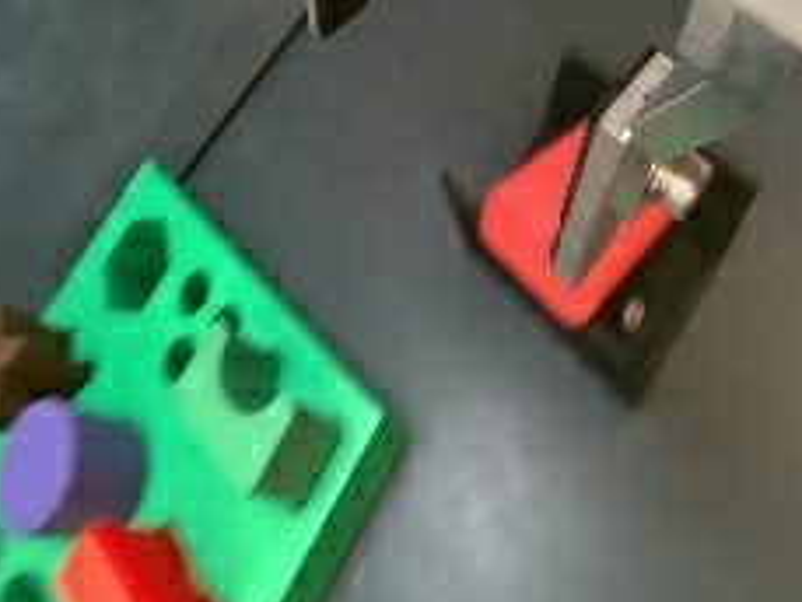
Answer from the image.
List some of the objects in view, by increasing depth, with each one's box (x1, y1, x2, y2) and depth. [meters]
red block: [480, 122, 672, 329]; 0.256 m
light green block: [175, 318, 340, 504]; 0.258 m

